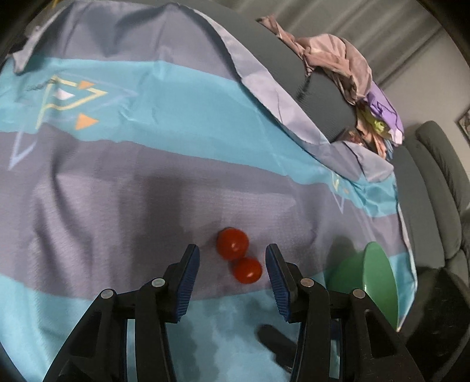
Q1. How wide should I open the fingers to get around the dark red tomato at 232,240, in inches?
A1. Roughly 1.2 in.

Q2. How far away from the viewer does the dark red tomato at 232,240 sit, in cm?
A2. Close to 16.6 cm.

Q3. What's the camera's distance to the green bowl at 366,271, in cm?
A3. About 17.0 cm from the camera.

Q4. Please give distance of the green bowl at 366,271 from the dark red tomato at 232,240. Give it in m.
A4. Estimated: 0.174 m.

